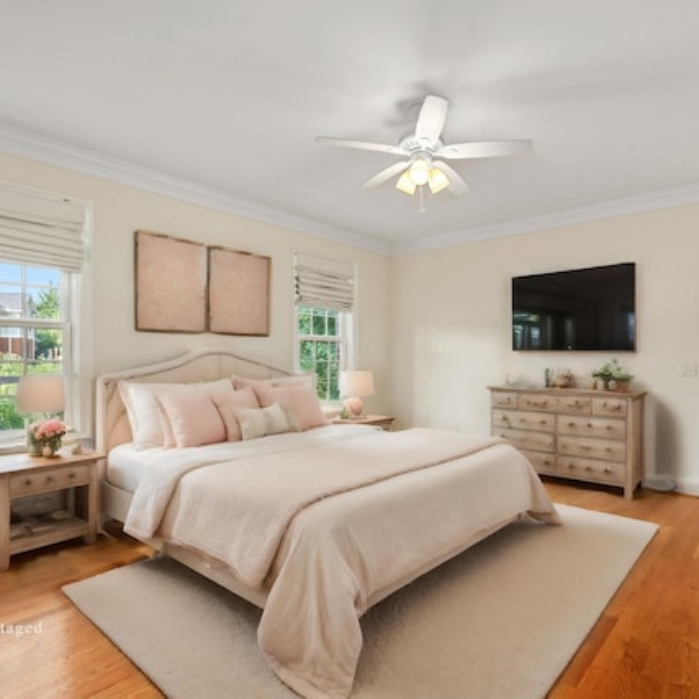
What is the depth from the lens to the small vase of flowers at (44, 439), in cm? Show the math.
Edges: (26, 430), (66, 430)
Real size across the view ~ 25.3 cm
Apparent size = 66 - 26 = 40 px
Focal length ~ 490 px
Distance from the camera = focal length * real size / apparent size = 490 * 25.3 / 40 = 309.9 cm
